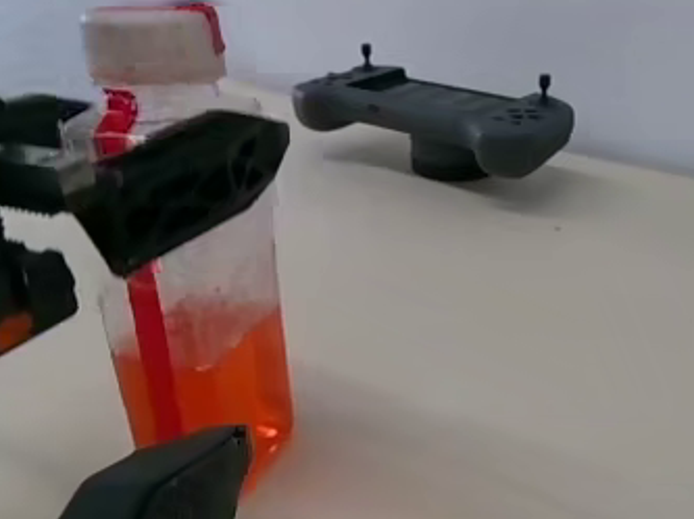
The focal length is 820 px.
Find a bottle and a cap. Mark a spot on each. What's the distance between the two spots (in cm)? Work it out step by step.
Bottle: pixel (194, 330), depth ≈ 25.0 cm
Cap: pixel (161, 40), depth ≈ 21.2 cm
Gap across the image ≈ 7.3 cm
Depth gap = 25.0 - 21.2 = 3.8 cm
Total distance = sqrt(gap across the image^2 + depth gap^2) = sqrt(7.3^2 + 3.8^2) = 8.2 cm
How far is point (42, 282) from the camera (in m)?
0.20
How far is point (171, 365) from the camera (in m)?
0.25
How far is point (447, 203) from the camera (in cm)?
55.9
